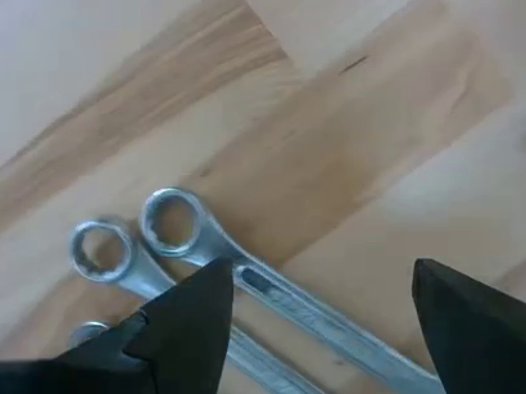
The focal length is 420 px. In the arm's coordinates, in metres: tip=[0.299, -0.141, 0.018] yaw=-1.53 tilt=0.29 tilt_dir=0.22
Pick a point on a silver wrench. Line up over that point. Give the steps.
Silver wrench: pixel (211, 244)
Spot straight below the gripper: (322, 253)
Gap right in the image: about -0.038 m
Gap up in the image: about 0.003 m
Image right, in the arm's axes = (cos(yaw), sin(yaw)) = (cos(-1.53), sin(-1.53)) = (0.041, -0.999)
Image up, in the arm's axes = (-sin(yaw), cos(yaw)) = (0.999, 0.041)
Move = gap right * image right + gap up * image up = -0.038 * (0.041, -0.999) + 0.003 * (0.999, 0.041) = (0.001, 0.038) m
Goal = tip + move = (0.299, -0.141) + (0.001, 0.038) = (0.300, -0.103) m
Distance to move = sqrt(0.001^2 + 0.038^2) = 0.038 m
Lined up to begin with (within 0.02 m)? 0.038 >= 0.02, so no
